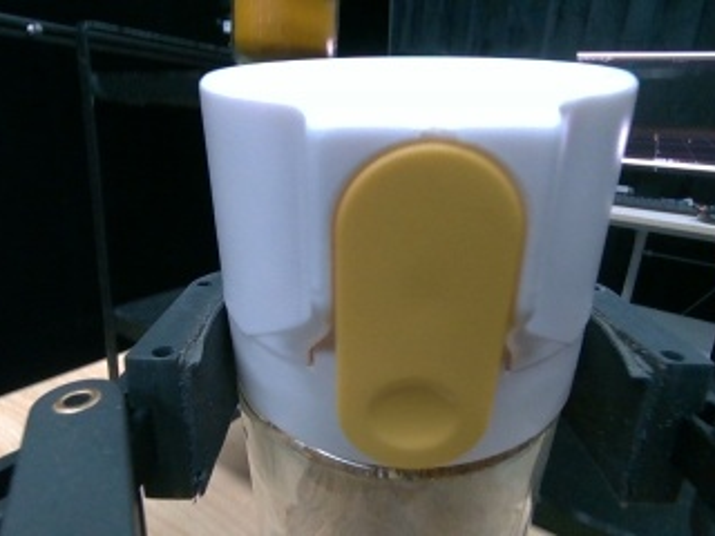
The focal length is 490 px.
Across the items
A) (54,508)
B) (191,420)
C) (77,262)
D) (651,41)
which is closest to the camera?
(54,508)

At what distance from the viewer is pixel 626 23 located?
1715 mm

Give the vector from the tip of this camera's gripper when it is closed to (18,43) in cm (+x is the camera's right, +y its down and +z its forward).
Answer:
(-63.2, -42.2, 76.7)

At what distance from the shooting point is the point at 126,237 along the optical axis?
1.120 meters

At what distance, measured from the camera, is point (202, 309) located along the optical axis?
0.082 meters

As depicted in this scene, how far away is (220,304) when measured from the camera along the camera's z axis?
0.083 m

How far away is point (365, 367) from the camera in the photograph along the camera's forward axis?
2.36 inches

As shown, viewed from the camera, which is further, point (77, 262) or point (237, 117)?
point (77, 262)

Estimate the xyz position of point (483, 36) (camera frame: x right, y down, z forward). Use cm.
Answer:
(52.4, -96.3, 201.9)

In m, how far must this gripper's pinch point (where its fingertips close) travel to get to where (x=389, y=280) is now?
0.058

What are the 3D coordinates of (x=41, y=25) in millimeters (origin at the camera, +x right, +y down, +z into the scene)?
(-589, -452, 888)

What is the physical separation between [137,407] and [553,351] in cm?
5.9

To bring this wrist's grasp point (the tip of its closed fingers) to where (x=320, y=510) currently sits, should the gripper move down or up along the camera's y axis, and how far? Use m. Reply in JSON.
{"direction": "down", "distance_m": 0.031}

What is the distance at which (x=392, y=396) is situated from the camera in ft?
0.201

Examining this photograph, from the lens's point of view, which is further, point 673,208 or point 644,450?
point 673,208

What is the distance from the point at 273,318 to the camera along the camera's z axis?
6.5 cm

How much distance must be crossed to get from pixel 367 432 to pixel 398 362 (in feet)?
0.037

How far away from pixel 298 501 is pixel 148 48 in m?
1.151

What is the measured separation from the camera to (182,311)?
8.1 centimetres

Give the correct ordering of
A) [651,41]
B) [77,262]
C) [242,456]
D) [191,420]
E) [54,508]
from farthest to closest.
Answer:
[651,41], [77,262], [242,456], [191,420], [54,508]

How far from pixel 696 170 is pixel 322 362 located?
5.778 ft

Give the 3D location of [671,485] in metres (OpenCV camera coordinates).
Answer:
(0.047, 0.032, 0.073)

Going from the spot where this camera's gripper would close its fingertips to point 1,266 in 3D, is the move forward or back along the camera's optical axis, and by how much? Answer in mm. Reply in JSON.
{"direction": "forward", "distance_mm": 829}

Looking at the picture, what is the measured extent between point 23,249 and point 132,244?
225mm

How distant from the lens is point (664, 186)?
1.530 metres

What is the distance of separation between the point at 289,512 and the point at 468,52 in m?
2.261

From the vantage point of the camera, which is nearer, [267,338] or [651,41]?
[267,338]
